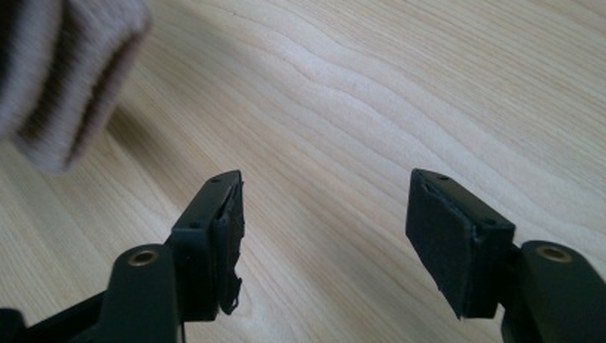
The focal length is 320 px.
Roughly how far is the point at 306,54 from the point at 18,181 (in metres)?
0.19

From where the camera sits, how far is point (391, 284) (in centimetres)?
14.5

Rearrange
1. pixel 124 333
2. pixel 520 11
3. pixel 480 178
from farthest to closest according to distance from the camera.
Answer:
pixel 520 11, pixel 480 178, pixel 124 333

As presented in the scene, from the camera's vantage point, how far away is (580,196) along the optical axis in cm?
14.4

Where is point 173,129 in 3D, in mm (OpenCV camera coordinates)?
(-74, -24, 182)

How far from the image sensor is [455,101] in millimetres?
164

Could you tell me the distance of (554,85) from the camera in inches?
6.27

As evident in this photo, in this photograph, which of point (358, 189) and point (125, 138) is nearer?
point (358, 189)

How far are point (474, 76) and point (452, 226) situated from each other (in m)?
0.12

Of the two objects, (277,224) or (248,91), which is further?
(248,91)

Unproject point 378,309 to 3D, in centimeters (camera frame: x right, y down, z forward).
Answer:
(3.3, 6.1, 14.3)

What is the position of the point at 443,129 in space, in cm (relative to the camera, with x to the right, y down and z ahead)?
(7.0, -2.1, 16.1)

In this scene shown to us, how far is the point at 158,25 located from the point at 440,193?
0.667 ft

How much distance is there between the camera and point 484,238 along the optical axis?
6.8 centimetres

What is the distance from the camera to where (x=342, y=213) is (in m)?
0.16

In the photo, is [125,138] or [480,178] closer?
[480,178]

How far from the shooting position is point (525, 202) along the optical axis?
14.7cm

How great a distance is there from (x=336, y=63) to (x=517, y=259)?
0.14m

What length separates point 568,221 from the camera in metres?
0.14

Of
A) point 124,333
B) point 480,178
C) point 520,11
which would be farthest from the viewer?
point 520,11

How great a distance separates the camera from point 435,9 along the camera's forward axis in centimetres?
18.0

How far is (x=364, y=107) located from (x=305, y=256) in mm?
82

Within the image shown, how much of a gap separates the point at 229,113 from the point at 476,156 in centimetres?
12.9
